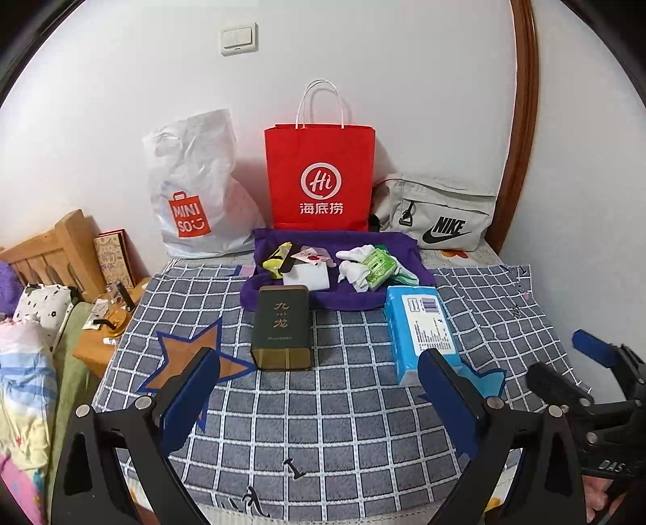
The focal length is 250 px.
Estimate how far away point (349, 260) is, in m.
0.504
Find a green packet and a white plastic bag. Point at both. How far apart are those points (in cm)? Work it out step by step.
Green packet: pixel (382, 265), depth ~ 46.3 cm
White plastic bag: pixel (207, 215), depth ~ 44.7 cm
Difference in the image plane ~ 35.6 cm
Depth difference = 46.3 - 44.7 = 1.6 cm
Straight-line distance = sqrt(difference in the image plane**2 + depth difference**2) = sqrt(35.6**2 + 1.6**2) = 35.6 cm
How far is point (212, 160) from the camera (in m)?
0.392
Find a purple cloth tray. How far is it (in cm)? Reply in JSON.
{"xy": [342, 296], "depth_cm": 41.4}
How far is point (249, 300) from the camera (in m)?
0.417
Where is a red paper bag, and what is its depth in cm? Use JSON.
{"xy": [319, 166], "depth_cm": 47.9}
